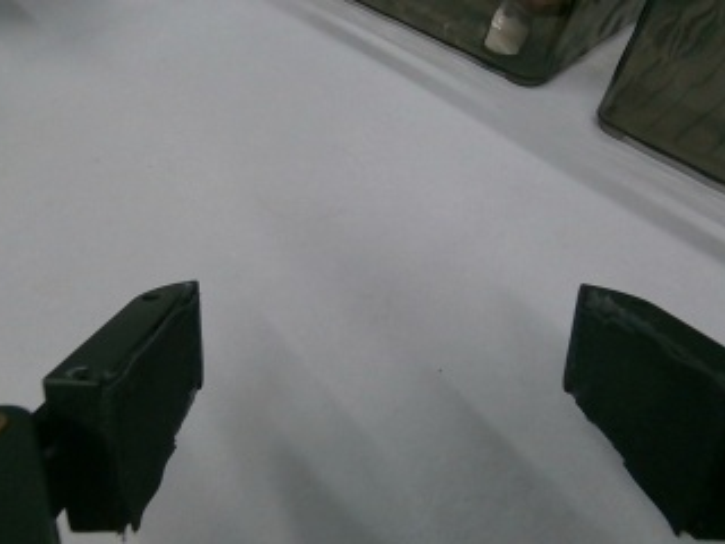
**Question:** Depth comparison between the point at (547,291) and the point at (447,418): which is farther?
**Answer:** the point at (547,291)

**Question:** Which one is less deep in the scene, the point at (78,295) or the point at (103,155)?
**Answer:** the point at (78,295)

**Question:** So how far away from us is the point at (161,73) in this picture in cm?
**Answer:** about 21.4 centimeters

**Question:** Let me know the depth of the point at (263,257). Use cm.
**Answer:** about 15.0 centimeters

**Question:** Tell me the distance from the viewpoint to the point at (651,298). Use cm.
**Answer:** about 14.4 centimeters

